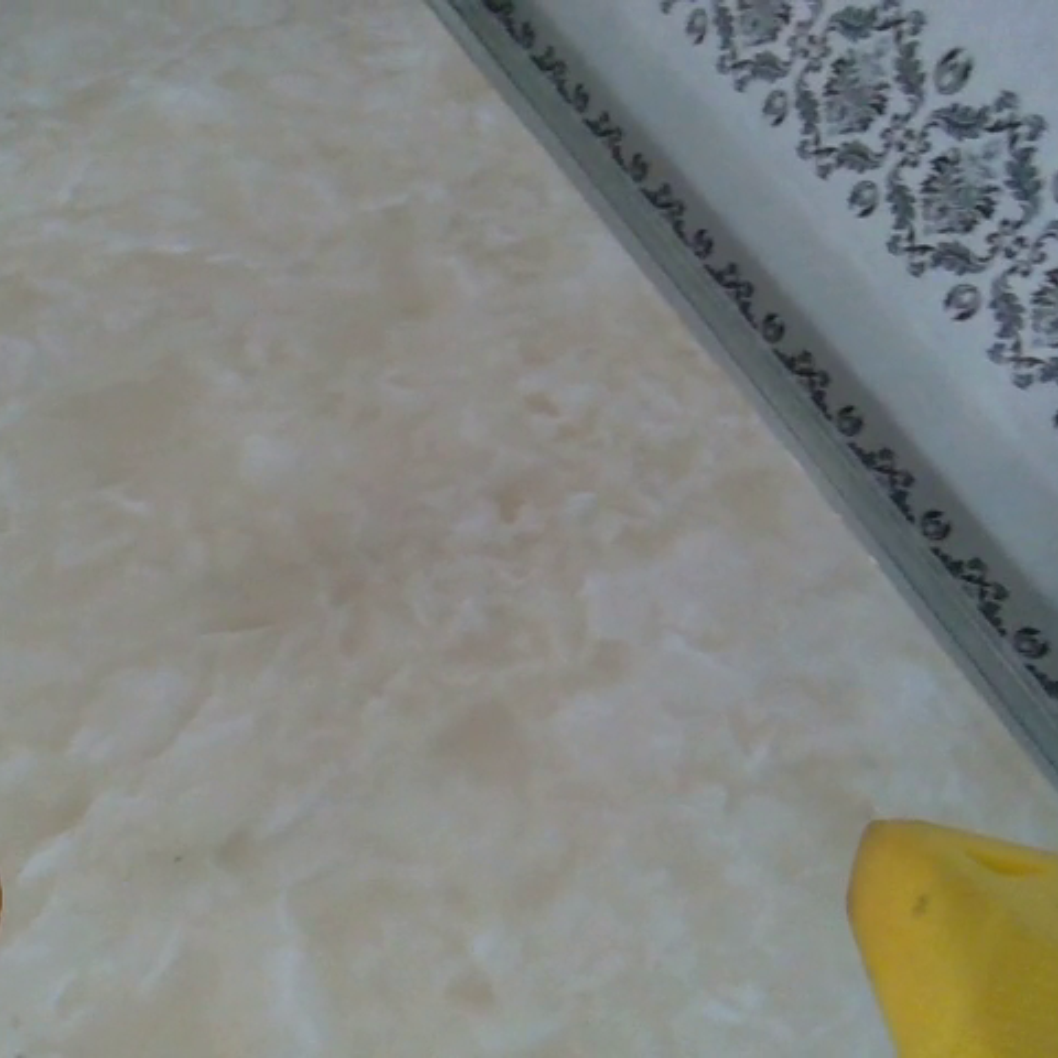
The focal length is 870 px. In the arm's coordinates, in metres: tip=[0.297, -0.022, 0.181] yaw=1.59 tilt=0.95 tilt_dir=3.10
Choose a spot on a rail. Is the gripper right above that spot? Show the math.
Rail: at (774, 375)
Where the gripper would land: (376, 953)
Error right in the image ~ 0.185 m
Error up in the image ~ 0.246 m
Image right, in the arm's axes = (cos(yaw), sin(yaw)) = (cos(1.59), sin(1.59)) = (-0.019, 1.000)
Image up, in the arm's axes = (-sin(yaw), cos(yaw)) = (-1.000, -0.019)
Move = error right * image right + error up * image up = 0.185 * (-0.019, 1.000) + 0.246 * (-1.000, -0.019) = (-0.250, 0.180) m
Target = tip + move = (0.297, -0.022) + (-0.250, 0.180) = (0.047, 0.158) m
Distance to move = sqrt((-0.250)**2 + 0.180**2) = 0.308 m
Lined up (within 0.02 m)? 0.308 >= 0.02, so no
